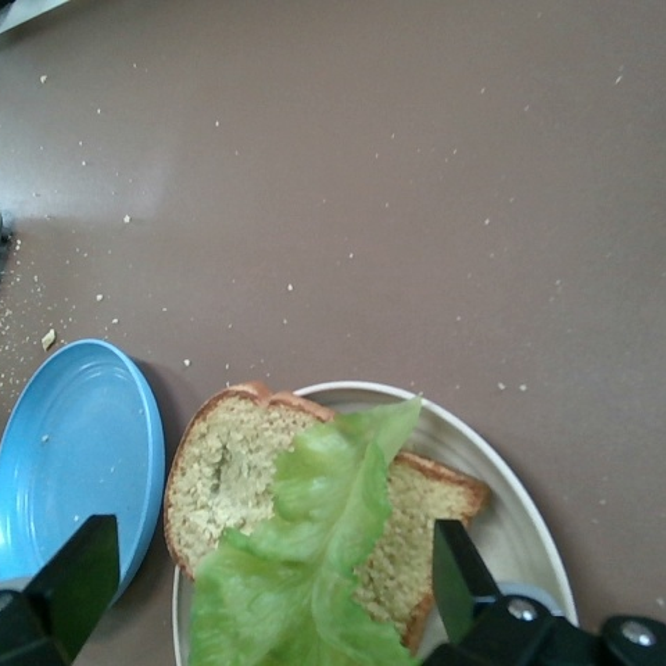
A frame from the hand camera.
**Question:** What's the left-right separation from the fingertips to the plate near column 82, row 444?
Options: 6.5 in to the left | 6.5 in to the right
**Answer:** 6.5 in to the left

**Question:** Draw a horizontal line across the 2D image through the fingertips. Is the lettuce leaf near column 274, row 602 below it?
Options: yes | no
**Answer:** yes

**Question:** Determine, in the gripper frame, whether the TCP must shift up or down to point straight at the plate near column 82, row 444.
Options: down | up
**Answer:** down

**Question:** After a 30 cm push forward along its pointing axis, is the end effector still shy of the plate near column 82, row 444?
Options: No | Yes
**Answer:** No

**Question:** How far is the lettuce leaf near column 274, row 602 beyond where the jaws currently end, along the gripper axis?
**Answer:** 0.3 in.

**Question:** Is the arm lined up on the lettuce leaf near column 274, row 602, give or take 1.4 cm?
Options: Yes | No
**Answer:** No

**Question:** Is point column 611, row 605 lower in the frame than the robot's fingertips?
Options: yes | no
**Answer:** yes

